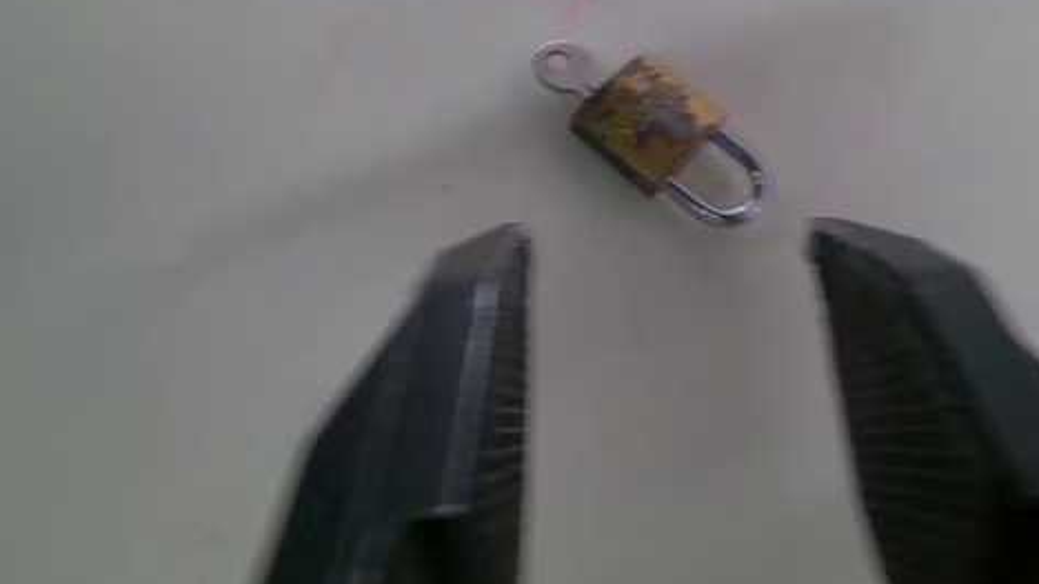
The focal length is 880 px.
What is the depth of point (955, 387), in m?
0.067
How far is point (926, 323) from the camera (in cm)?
7.2
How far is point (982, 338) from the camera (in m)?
0.070
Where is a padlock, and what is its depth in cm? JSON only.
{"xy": [642, 118], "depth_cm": 16.9}
